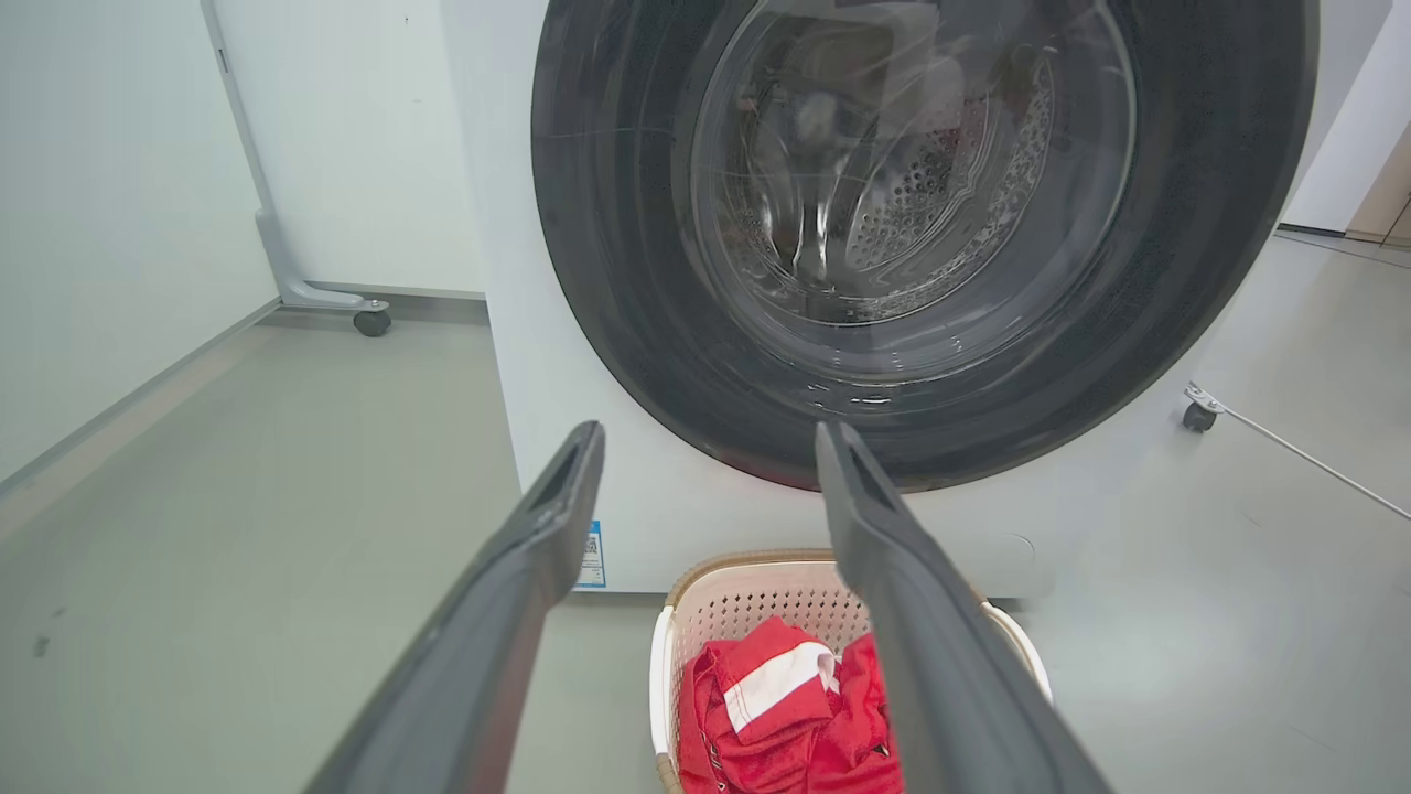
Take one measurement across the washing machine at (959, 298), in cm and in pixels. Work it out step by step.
Actual size ≈ 55.3 cm
Edge pixels: (487, 298), (1229, 298)
Size in pixels = 1229 - 487 = 742 px
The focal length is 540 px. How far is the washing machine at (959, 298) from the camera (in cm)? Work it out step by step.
Depth = focal length · actual size / size in pixels = 540 · 55.3 / 742 = 40.2 cm
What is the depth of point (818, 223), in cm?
41.6
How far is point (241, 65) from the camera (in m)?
0.784
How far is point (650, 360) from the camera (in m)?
0.417
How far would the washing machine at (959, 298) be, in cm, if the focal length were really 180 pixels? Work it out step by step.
Depth = focal length · actual size / size in pixels = 180 · 55.3 / 742 = 13.4 cm
